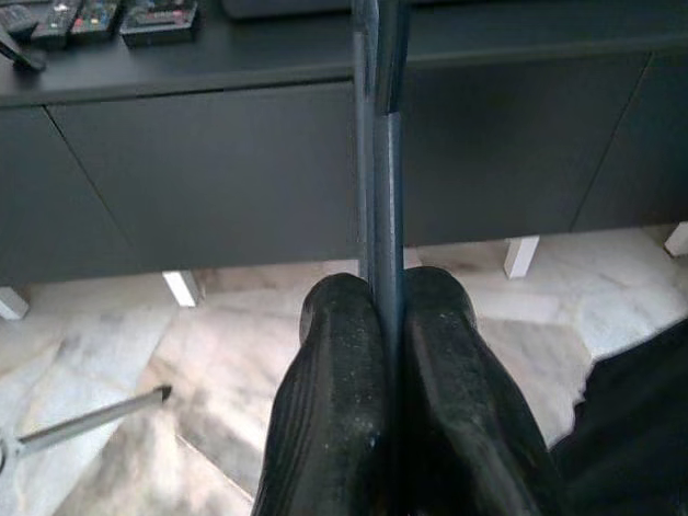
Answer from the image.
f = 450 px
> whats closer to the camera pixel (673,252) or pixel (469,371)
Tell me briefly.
It looks like pixel (469,371) is nearer.
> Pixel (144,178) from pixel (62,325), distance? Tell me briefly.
Estimated: 56 centimeters.
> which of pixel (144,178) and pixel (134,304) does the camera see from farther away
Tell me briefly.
I'd go with pixel (134,304).
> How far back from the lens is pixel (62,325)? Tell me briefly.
99 centimeters from the camera.
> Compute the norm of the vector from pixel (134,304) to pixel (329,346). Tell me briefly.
Somewhere around 107 centimeters.
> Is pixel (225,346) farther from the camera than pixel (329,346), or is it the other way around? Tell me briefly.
The more distant is pixel (225,346).
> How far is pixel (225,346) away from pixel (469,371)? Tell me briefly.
Just about 92 centimeters.
